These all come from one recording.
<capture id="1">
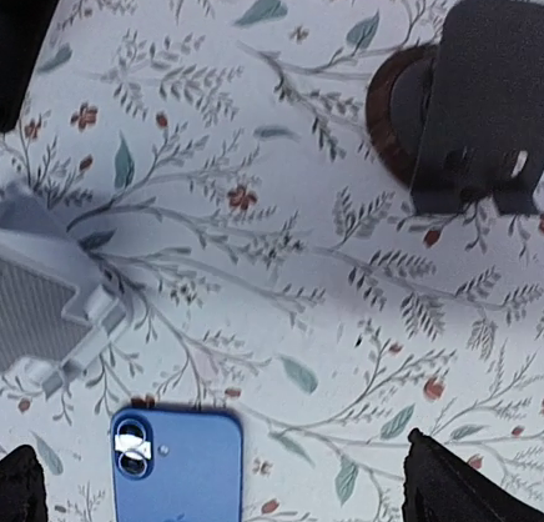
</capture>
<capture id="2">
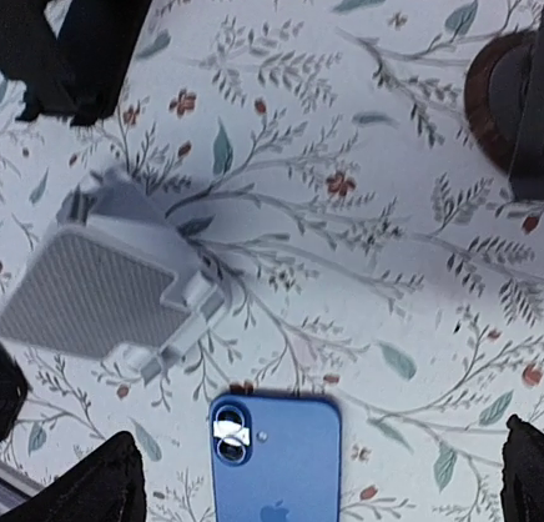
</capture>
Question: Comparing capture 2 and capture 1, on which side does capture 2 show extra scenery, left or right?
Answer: left

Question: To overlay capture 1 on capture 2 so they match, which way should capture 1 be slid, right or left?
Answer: right

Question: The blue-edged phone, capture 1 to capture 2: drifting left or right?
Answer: right

